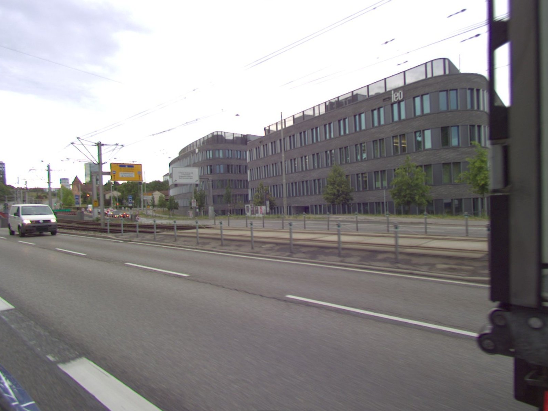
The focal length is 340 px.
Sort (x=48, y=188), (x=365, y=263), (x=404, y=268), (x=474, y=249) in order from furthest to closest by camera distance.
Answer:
(x=48, y=188), (x=474, y=249), (x=365, y=263), (x=404, y=268)

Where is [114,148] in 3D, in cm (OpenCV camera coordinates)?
(-1512, -523, 3223)

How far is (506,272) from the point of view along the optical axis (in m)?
7.00

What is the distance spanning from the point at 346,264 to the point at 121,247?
10500 millimetres

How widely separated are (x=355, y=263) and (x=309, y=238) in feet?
19.5

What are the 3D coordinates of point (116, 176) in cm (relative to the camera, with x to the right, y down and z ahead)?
(-2224, -396, 4792)

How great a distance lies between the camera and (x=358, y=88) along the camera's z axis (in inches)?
52.2

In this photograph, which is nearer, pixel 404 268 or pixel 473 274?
pixel 473 274

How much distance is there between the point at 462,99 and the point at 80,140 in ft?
109

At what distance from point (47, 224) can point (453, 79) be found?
84.0 ft

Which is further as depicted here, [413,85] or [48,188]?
[48,188]

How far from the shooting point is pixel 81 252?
13.4 m

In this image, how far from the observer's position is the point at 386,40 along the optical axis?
1106 mm

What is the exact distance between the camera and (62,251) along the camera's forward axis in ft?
45.2

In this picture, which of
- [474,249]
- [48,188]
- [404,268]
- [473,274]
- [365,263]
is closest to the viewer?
[473,274]

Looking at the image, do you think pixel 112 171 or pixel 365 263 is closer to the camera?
pixel 365 263

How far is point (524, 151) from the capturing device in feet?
111

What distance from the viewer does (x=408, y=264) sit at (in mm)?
8270

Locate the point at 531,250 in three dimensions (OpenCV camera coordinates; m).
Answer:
(7.59, 1.28, 10.14)

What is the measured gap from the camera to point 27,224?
20.9m

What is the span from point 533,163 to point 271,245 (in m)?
32.8

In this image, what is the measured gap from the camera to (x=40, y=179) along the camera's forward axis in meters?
46.4

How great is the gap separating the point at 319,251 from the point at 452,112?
32.0 ft
